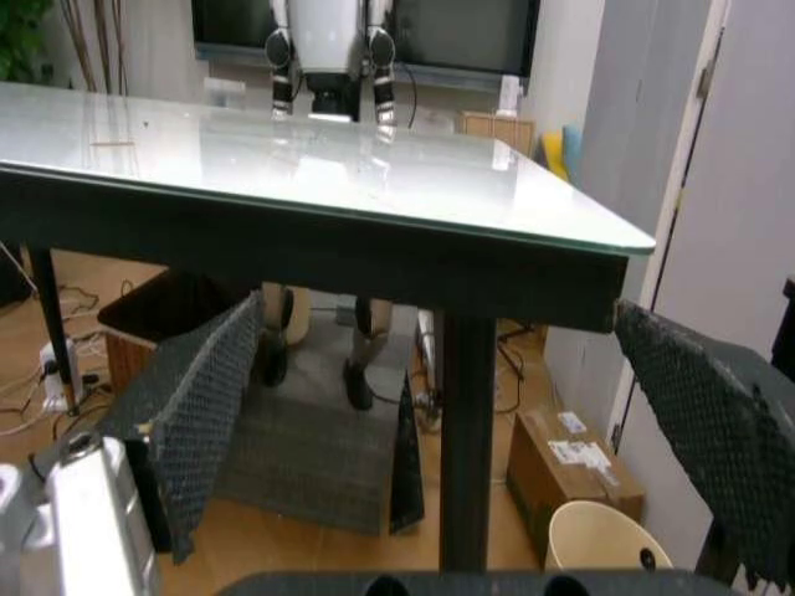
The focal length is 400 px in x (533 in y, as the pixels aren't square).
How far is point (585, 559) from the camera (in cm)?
85.0
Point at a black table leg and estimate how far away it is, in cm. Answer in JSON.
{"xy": [470, 335], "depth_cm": 32.3}
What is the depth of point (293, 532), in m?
1.02
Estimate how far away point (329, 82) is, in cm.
103.2
